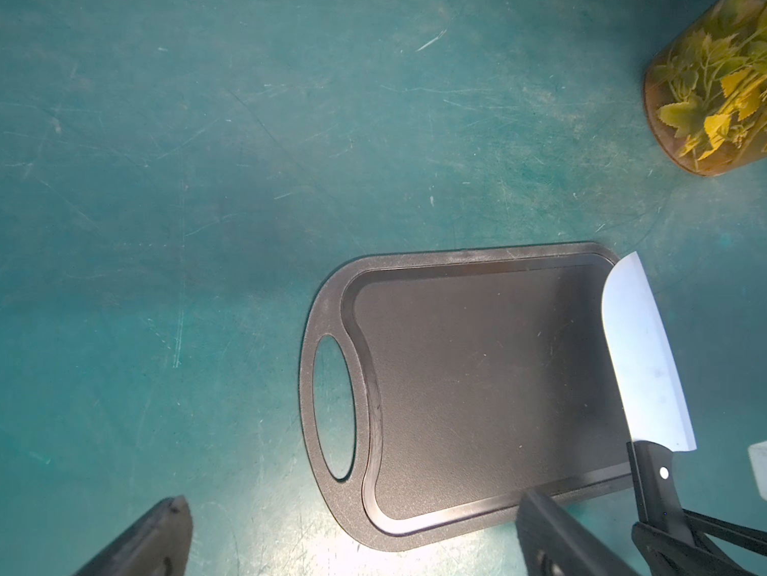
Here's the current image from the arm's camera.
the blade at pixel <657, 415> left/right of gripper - Right
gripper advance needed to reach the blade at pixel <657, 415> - 5.1 inches
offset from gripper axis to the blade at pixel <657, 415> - Right: 8.9 inches, down: 4.0 inches
